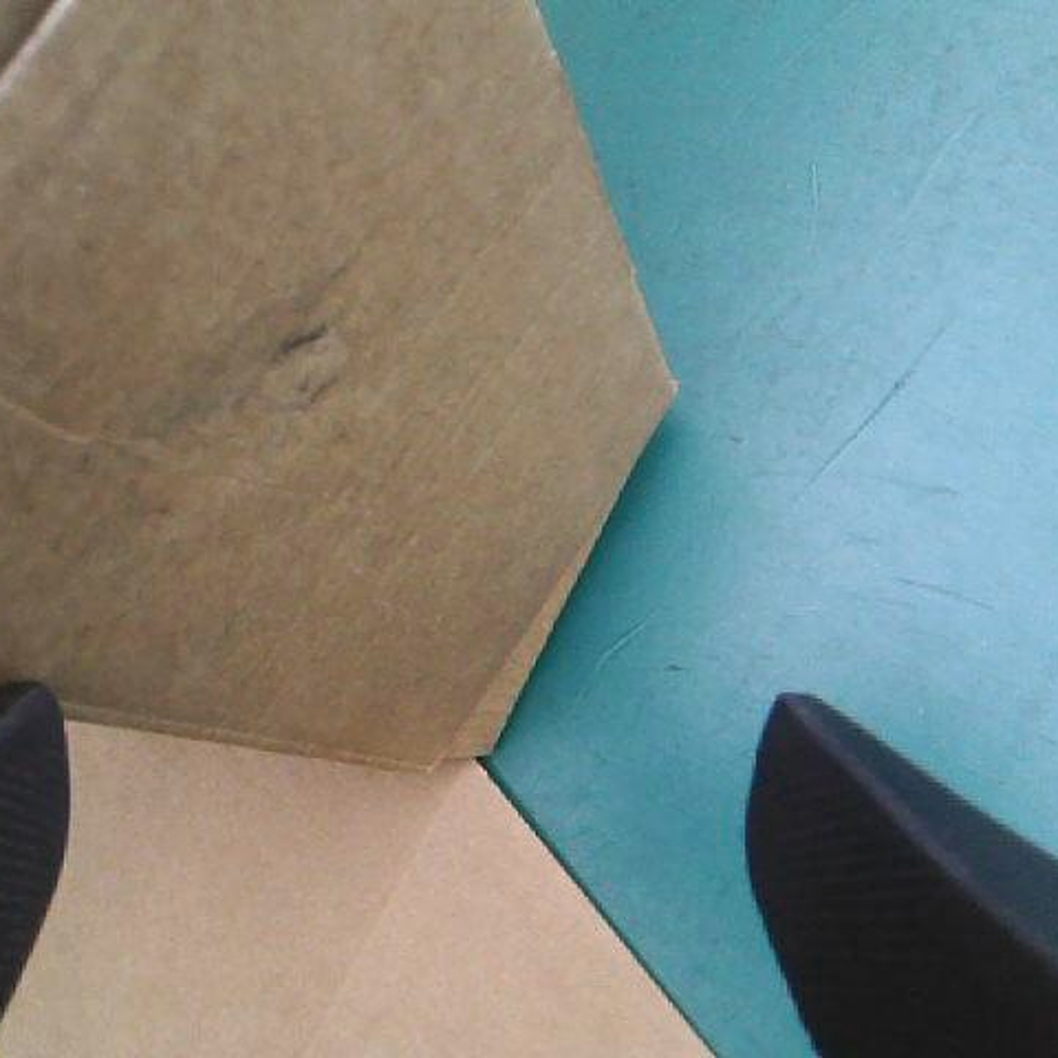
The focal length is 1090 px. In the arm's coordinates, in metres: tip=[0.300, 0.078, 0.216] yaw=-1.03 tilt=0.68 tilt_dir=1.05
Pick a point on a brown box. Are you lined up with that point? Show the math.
Brown box: pixel (234, 395)
Where the gripper would land, going straight down: (620, 748)
Offset right in the picture ≈ -0.017 m
Offset up in the picture ≈ 0.040 m
Picture right, in the arm's axes = (cos(yaw), sin(yaw)) = (cos(-1.03), sin(-1.03)) = (0.515, -0.857)
Picture up, in the arm's axes = (-sin(yaw), cos(yaw)) = (0.857, 0.515)
Move = offset right × picture right + offset up × picture up = -0.017 × (0.515, -0.857) + 0.040 × (0.857, 0.515) = (0.026, 0.035) m
Goal = tip + move = (0.300, 0.078) + (0.026, 0.035) = (0.326, 0.113) m
Length of the move = √(0.026² + 0.035²) = 0.044 m
Lined up (within 0.02 m)? 0.044 ≥ 0.02, so no
